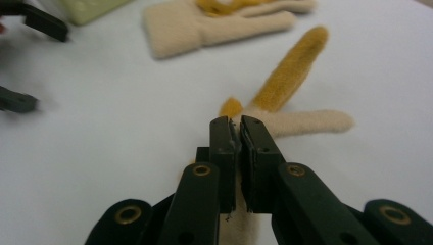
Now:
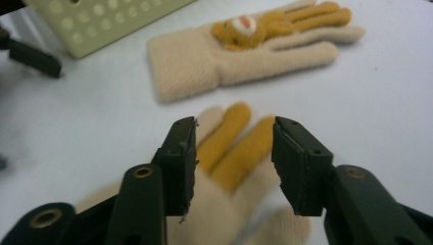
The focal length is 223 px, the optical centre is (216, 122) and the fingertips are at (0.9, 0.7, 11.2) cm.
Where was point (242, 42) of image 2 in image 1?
[220, 10]
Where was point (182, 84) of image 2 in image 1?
[173, 43]
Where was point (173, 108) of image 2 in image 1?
[167, 64]
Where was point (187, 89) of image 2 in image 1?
[177, 47]
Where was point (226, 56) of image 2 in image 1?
[207, 22]
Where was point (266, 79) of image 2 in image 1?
[239, 40]
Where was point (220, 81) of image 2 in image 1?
[203, 41]
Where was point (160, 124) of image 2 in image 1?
[158, 77]
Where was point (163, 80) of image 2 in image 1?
[157, 40]
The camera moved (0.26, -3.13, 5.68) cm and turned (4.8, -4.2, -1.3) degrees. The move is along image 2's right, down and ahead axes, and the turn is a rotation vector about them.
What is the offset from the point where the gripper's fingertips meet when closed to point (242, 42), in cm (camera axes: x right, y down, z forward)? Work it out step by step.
Same point in image 1: (220, 10)
Lens distortion: small
With the camera's turn undone = (220, 10) rotated by (-4.8, 4.2, 1.3) degrees = (238, 32)
Shift in y = 32 − 42 = -10 px
Pixels from centre = 32 − 122 = -90 px
Depth = (focal length × move down − pixels from centre × move ahead) ÷ shift = (223 × (-3.13) − (-90) × 5.68) ÷ (-10) = (-697.99 − (-511.2)) ÷ (-10) = -186.79 ÷ (-10) = 18.7 cm
Right of the camera = (x − centre x) × depth ÷ focal length = (242 − 216) × 18.7 ÷ 223 = 2.2 cm
Down from the camera = (y − centre y) × depth ÷ focal length = (42 − 122) × 18.7 ÷ 223 = -6.7 cm
Offset = (right, down, depth) − fingertips = (2.2, -6.7, 18.7) − (0.9, 0.7, 11.2) = (1.3, -7.4, 7.5) cm
Between the fingers? no
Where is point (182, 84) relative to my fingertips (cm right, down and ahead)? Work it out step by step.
Same point in image 1: (173, 43)
Lens distortion: small
With the camera's turn undone = (173, 43) rotated by (-4.8, 4.2, 1.3) degrees = (192, 63)
Shift in y = 63 − 84 = -21 px
Pixels from centre = 63 − 122 = -59 px
Depth = (focal length × move down − pixels from centre × move ahead) ÷ shift = (223 × (-3.13) − (-59) × 5.68) ÷ (-21) = (-697.99 − (-335.12)) ÷ (-21) = -362.87 ÷ (-21) = 17.3 cm
Right of the camera = (x − centre x) × depth ÷ focal length = (182 − 216) × 17.3 ÷ 223 = -2.6 cm
Down from the camera = (y − centre y) × depth ÷ focal length = (84 − 122) × 17.3 ÷ 223 = -2.9 cm
Offset = (right, down, depth) − fingertips = (-2.6, -2.9, 17.3) − (0.9, 0.7, 11.2) = (-3.5, -3.6, 6.1) cm
Between the fingers? no
